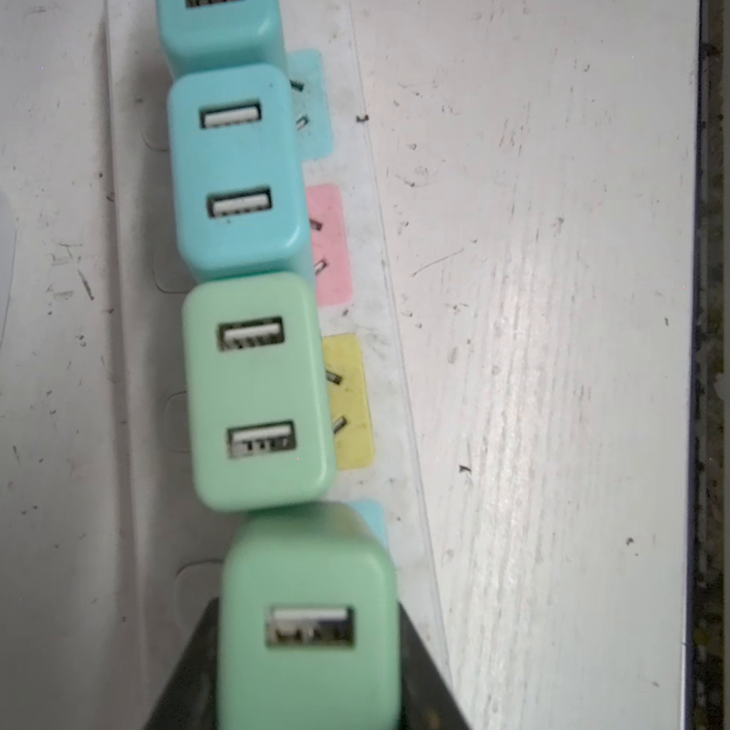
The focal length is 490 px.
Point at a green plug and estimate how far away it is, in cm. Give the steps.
Position in the image: (308, 694)
Opposite edges: (219, 644), (399, 644)
Size in pixels = 399 − 219 = 180 px
Real size ≈ 2.5 cm
Depth = focal length × real size / size in pixels = 490 × 2.5 / 180 = 6.8 cm
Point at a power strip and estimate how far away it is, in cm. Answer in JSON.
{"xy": [322, 75], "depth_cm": 14.7}
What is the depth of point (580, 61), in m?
0.180
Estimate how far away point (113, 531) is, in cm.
15.7
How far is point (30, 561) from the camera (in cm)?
15.6
